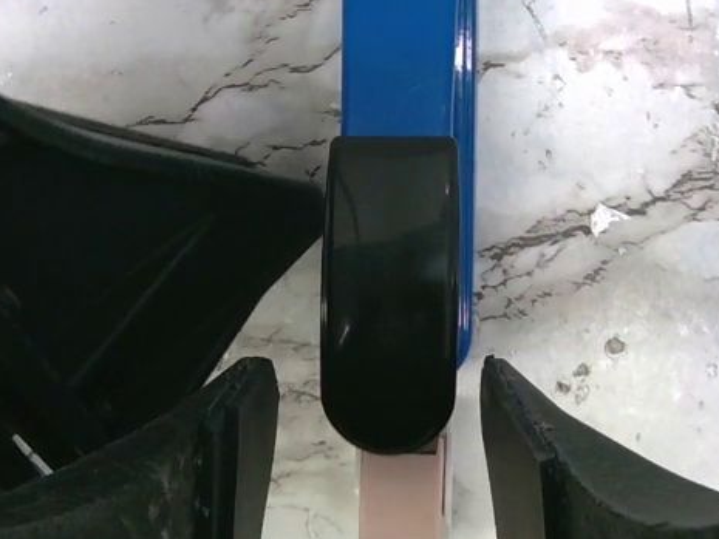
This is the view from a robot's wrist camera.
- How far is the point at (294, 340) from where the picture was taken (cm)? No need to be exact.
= 20
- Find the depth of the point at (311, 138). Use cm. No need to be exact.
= 19
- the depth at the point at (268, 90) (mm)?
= 189
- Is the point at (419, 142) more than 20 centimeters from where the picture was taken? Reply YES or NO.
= NO
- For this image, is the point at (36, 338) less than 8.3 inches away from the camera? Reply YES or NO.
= YES
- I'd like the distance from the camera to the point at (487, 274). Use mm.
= 191
